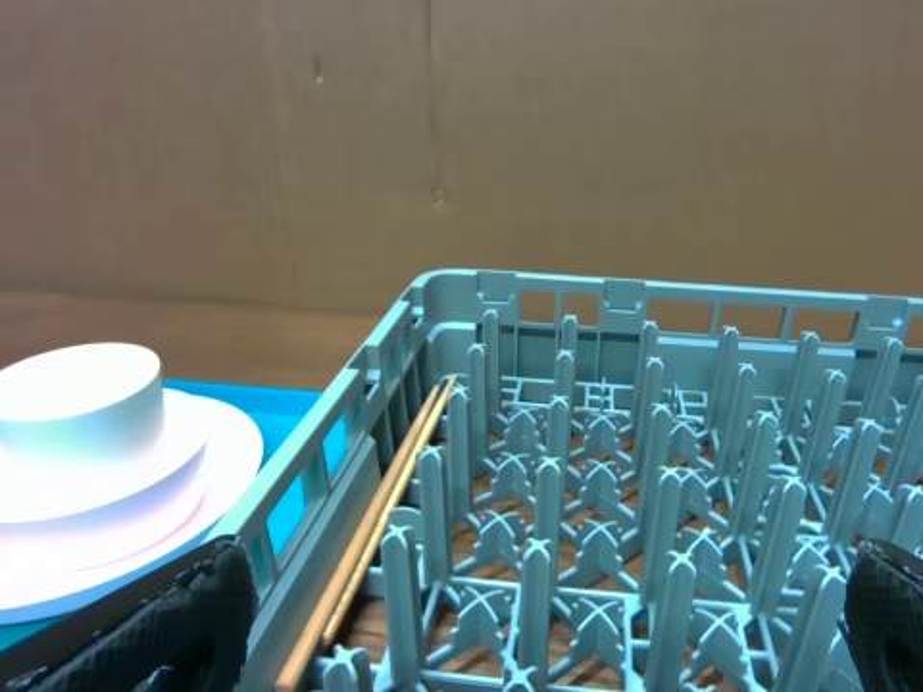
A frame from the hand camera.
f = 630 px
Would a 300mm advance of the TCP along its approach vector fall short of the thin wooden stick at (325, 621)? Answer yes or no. No.
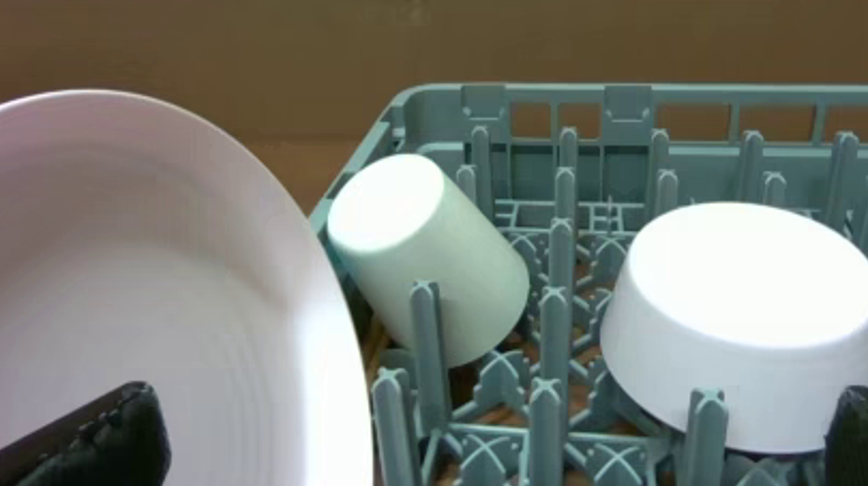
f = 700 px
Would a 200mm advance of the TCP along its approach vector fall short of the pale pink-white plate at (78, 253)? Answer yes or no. No.
